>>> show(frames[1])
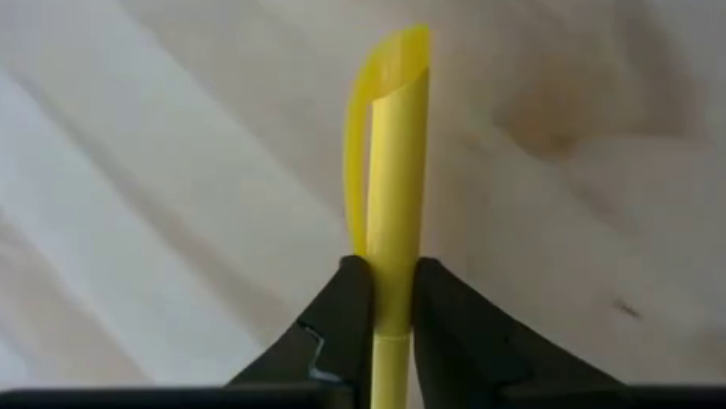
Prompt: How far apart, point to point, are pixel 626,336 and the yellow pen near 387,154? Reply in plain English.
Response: It comes to 2.7 in.

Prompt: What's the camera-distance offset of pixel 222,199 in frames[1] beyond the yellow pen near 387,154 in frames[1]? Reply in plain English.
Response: Around 1.8 in, I think.

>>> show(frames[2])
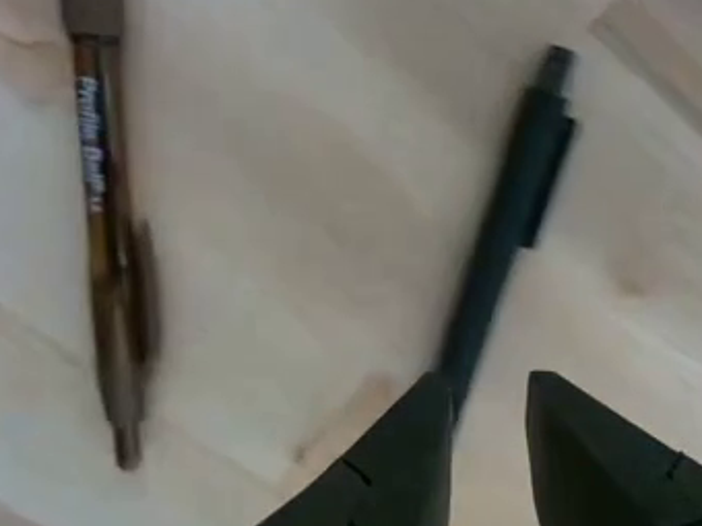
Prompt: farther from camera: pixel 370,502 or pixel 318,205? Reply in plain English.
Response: Probably pixel 318,205.

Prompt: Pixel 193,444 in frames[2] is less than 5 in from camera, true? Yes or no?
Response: No

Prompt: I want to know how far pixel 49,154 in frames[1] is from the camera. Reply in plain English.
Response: I'd estimate 6.1 in.

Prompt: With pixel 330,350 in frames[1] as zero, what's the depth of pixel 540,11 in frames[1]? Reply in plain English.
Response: Pixel 540,11 in frames[1] sits 1.5 in further back.

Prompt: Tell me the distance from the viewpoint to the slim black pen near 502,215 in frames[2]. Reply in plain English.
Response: I'd say 5.7 in.

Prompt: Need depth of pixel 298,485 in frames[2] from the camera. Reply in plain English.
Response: Maybe 6.8 in.

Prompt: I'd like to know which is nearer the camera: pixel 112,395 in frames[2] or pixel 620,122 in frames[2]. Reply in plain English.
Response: Pixel 620,122 in frames[2].

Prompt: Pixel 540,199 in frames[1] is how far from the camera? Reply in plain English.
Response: It's roughly 4.4 in from the lens.

